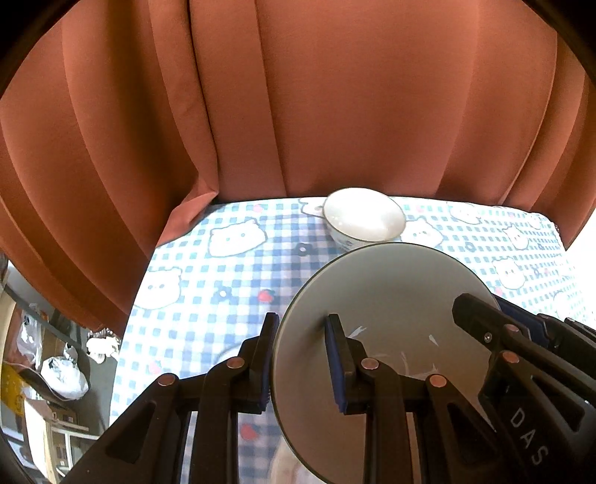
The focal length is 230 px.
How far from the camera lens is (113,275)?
46.6 cm

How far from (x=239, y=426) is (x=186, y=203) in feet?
1.19

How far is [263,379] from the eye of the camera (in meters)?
0.07

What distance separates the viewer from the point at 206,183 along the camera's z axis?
1.144ft

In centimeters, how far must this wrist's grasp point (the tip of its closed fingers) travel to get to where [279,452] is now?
14.6

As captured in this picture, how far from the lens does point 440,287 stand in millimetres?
109

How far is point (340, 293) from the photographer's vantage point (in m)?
0.11

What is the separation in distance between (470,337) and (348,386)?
0.282 ft

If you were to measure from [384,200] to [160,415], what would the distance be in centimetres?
37.0

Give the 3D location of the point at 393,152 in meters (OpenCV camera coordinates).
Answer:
(0.171, -0.199, 0.363)

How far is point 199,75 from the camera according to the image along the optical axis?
21.5 cm

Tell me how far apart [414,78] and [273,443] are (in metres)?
0.53

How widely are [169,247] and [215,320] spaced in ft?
0.60

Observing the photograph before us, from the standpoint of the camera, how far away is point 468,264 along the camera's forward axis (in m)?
0.34

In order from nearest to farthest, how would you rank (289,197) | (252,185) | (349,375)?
(349,375)
(252,185)
(289,197)

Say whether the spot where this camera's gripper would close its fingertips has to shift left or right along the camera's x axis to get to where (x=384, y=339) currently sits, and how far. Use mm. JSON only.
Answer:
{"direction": "right", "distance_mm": 49}

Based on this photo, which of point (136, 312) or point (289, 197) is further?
point (289, 197)

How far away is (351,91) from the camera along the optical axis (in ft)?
0.89

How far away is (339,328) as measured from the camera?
9.7cm

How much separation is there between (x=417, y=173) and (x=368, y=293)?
400mm

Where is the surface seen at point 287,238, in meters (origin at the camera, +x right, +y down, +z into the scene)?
(-0.023, -0.036, 0.379)

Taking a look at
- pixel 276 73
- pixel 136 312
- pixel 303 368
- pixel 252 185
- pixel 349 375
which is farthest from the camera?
pixel 252 185

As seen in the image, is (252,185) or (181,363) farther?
(252,185)

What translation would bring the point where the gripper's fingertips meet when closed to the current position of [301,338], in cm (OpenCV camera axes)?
(0.1, 0.0, -3.3)

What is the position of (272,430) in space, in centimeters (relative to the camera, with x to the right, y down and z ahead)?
(-3.1, 18.8, 20.1)

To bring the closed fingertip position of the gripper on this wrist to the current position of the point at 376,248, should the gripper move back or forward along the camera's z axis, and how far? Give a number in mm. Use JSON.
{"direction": "back", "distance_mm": 20}

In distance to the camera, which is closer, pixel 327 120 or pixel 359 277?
pixel 359 277
